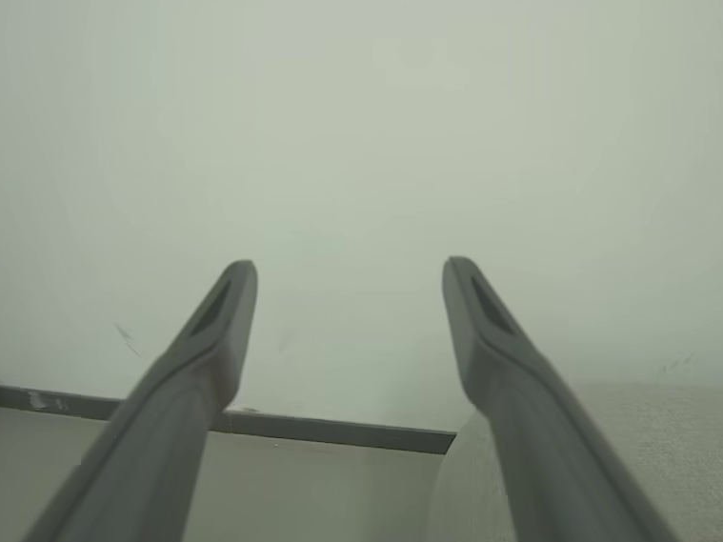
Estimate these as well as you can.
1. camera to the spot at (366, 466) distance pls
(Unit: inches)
32.4 in.
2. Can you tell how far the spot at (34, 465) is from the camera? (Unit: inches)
29.8 in.
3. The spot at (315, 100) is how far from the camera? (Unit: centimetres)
62.5 cm.
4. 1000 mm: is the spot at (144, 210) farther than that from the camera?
No.
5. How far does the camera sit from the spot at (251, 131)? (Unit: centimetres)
64.8 cm.
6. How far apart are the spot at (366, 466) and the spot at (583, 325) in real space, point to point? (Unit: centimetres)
43.0 cm.
